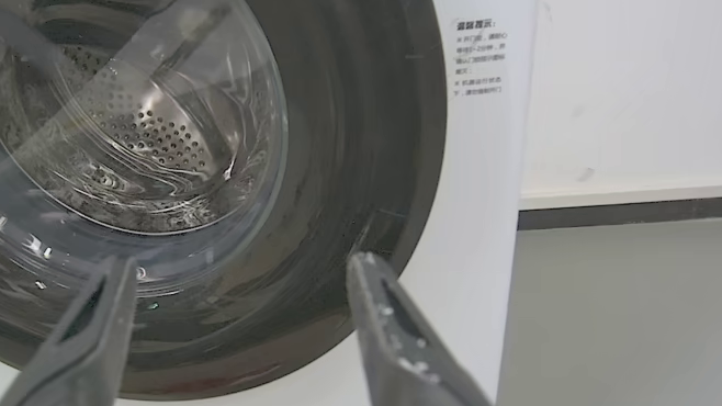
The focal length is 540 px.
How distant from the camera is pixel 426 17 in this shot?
0.317 meters

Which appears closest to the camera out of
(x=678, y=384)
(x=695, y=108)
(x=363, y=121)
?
(x=363, y=121)

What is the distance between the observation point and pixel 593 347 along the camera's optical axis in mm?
835

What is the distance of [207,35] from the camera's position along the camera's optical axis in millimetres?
377

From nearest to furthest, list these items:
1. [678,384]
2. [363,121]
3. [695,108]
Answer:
[363,121], [678,384], [695,108]

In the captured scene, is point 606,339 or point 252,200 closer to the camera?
point 252,200

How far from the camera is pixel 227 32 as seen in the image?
0.366m

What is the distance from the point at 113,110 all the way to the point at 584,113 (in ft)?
2.729

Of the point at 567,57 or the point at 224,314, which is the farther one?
the point at 567,57

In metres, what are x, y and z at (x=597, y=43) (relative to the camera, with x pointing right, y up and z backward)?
(0.360, 0.249, -0.970)

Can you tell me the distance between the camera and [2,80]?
397mm

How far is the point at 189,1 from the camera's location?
36.1 cm

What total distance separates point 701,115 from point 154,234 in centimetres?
94.2

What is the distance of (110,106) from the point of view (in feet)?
1.372

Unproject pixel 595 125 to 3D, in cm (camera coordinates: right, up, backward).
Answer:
(38.4, 12.9, -103.8)

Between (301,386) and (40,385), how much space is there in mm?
449

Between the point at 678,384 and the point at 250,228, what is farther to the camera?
the point at 678,384

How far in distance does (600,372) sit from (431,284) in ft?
1.521

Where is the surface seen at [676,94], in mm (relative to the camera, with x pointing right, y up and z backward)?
(496, 172, -1015)

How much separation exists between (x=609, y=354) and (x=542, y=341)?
82 mm

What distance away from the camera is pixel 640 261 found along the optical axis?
101.3cm

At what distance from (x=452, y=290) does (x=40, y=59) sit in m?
0.373

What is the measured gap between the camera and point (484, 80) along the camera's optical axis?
37.1cm
